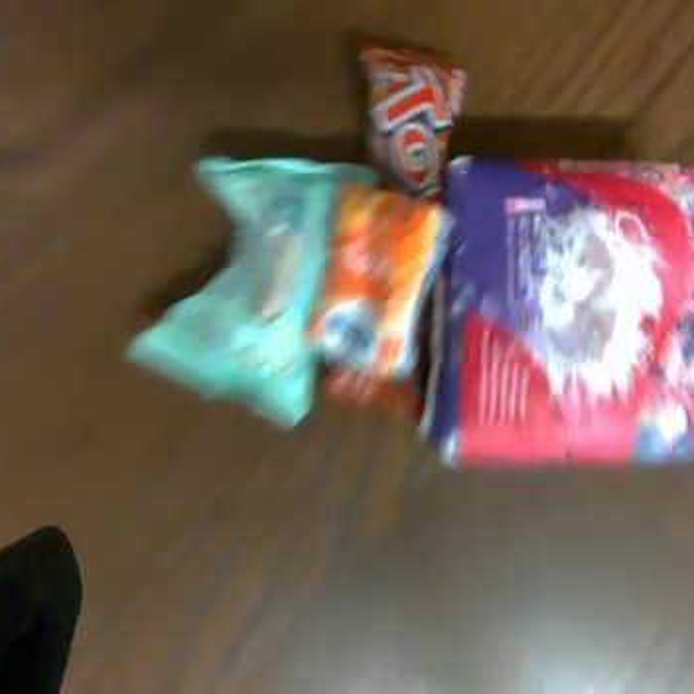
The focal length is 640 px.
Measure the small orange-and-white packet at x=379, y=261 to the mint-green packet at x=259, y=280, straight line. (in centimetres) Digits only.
6.0

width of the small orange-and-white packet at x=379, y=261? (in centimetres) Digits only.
4.3

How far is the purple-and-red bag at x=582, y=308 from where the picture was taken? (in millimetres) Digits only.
264

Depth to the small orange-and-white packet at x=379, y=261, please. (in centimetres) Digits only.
25.9

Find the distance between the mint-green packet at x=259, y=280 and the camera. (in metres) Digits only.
0.285

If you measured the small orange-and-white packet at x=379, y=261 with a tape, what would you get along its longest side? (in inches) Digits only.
2.9

